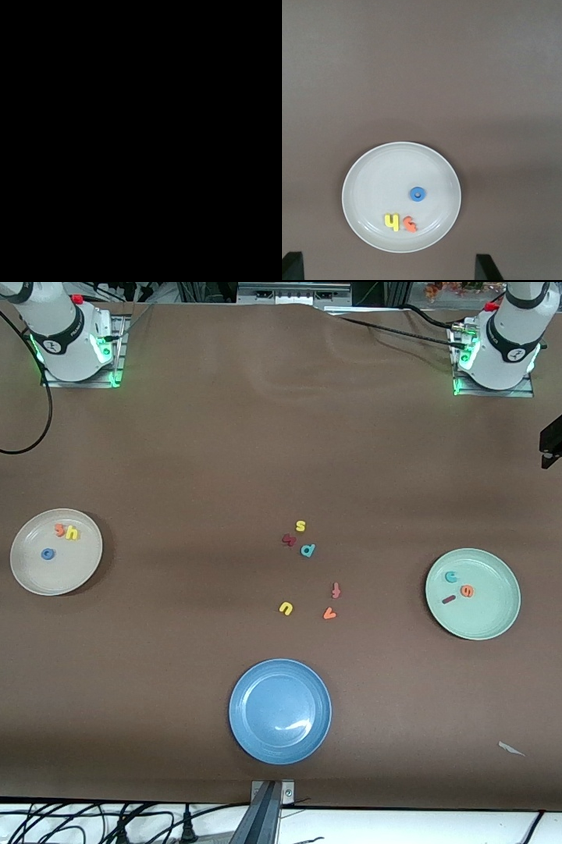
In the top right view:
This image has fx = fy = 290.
1. from the fingertips, is the beige plate near <401, 196> under 60 cm away
Reply YES or NO.
YES
